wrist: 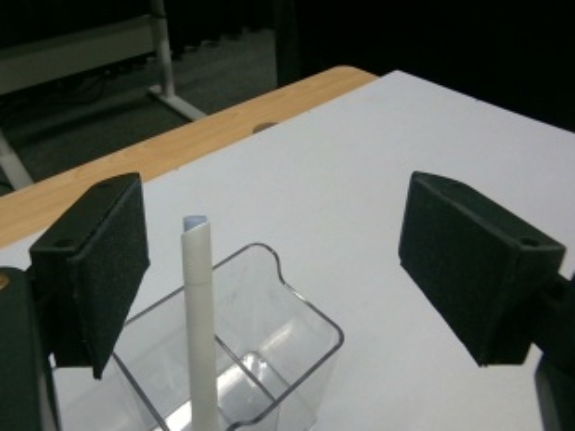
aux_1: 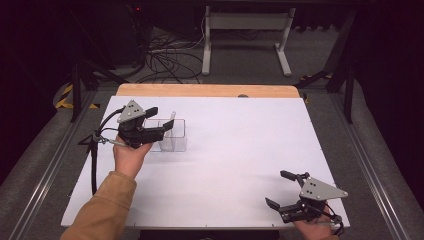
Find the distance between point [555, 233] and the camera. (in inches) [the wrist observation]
15.0 inches.
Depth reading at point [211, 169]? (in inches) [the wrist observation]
16.3 inches.
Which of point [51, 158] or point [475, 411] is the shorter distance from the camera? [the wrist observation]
Point [475, 411].
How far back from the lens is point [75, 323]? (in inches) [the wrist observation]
2.9 inches.
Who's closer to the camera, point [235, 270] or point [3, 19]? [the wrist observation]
Point [235, 270].
